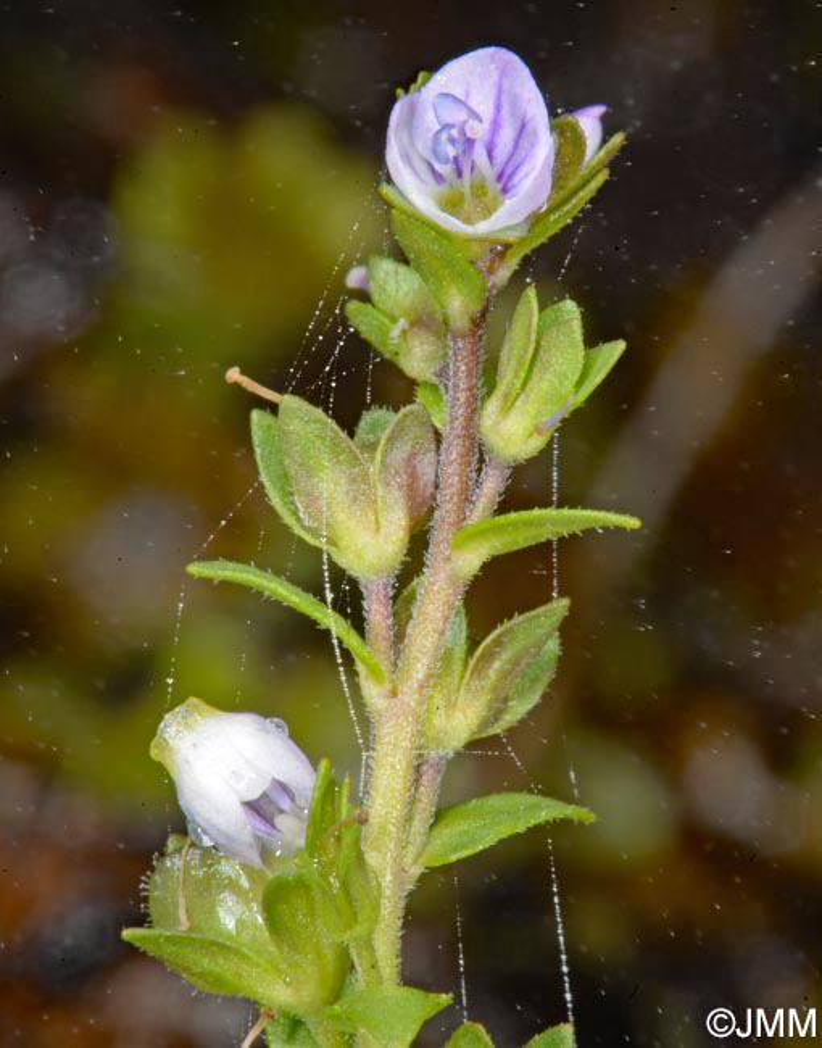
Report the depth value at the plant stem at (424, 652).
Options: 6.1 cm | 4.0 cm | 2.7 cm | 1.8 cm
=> 6.1 cm
